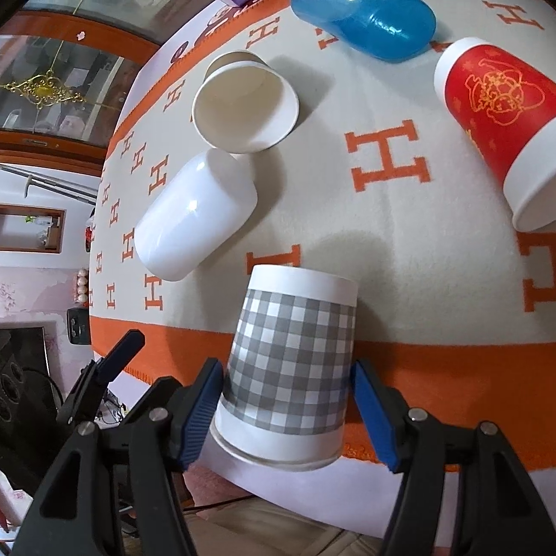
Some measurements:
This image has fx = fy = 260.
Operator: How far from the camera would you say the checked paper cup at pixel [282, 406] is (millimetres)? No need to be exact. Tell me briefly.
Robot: About 96 mm.
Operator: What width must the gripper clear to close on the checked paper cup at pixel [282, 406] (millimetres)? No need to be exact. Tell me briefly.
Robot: Somewhere near 54 mm.
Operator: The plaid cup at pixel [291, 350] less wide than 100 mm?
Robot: yep
